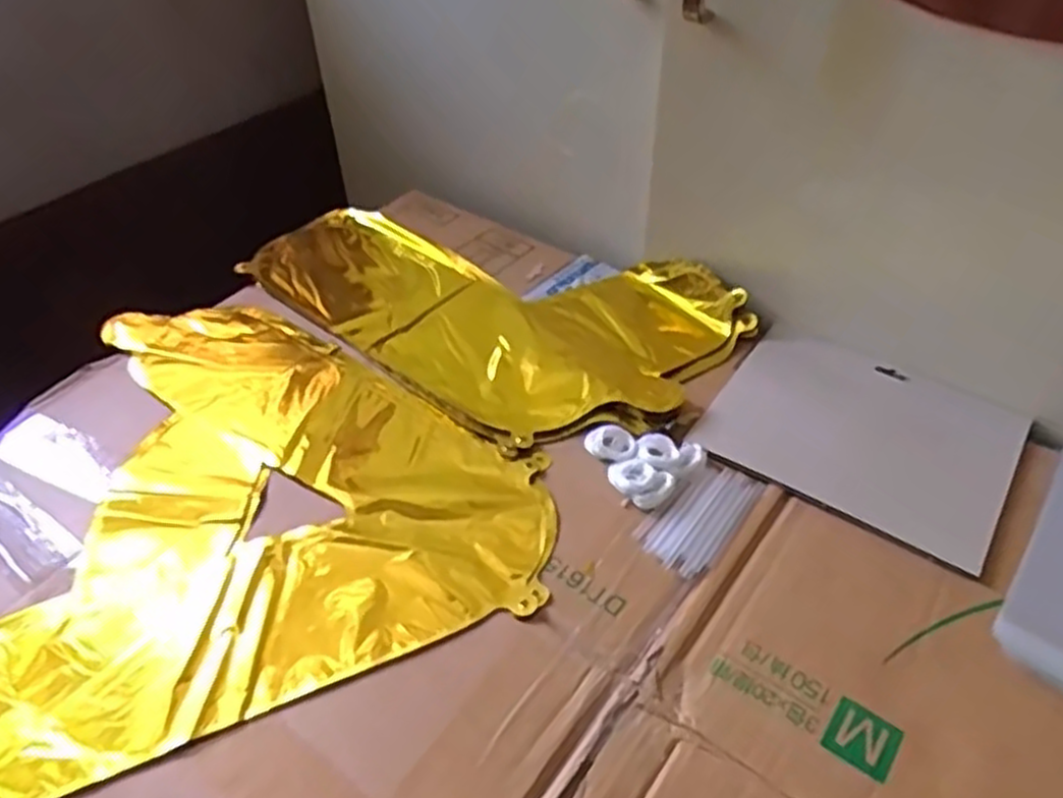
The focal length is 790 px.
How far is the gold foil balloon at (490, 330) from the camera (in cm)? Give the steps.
Edges: (236, 266), (734, 347)
True size ≈ 42.7 cm
Apparent size = √((734 − 236)² + (347 − 266)²) = 505 px
Distance from the camera = focal length × true size / apparent size = 790 × 42.7 / 505 = 66.8 cm
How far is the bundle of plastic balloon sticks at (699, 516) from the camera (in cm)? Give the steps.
Edges: (734, 469), (663, 563)
True size ≈ 7.4 cm
Apparent size = √((734 − 663)² + (563 − 469)²) = 118 px
Distance from the camera = focal length × true size / apparent size = 790 × 7.4 / 118 = 49.5 cm
